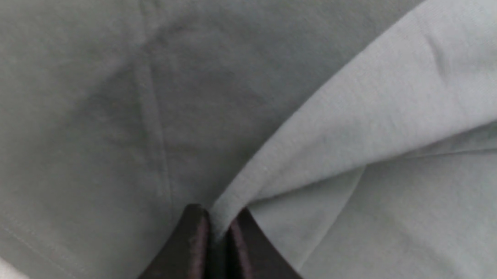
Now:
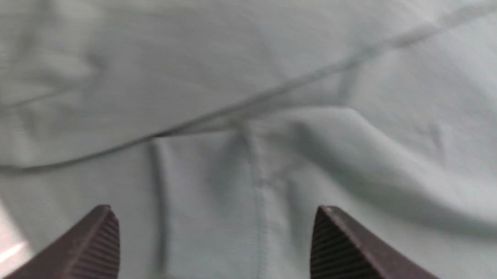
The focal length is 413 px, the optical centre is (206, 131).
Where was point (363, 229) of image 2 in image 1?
on the gripper
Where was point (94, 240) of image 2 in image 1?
on the gripper
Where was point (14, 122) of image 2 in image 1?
out of view
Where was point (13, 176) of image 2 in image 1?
out of view
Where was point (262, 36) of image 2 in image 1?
out of view
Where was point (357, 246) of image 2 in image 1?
on the gripper
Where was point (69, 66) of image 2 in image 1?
out of view
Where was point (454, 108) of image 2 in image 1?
out of view
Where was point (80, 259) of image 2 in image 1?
on the gripper
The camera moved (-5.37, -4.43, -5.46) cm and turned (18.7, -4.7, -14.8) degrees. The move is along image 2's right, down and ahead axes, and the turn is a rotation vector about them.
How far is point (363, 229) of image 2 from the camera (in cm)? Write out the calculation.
Match in image 1: it moves with the camera, so can't triangulate
Depth by eye ≈ 9.8 cm
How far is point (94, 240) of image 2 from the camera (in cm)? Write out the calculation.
Match in image 1: it moves with the camera, so can't triangulate
Depth by eye ≈ 9.6 cm
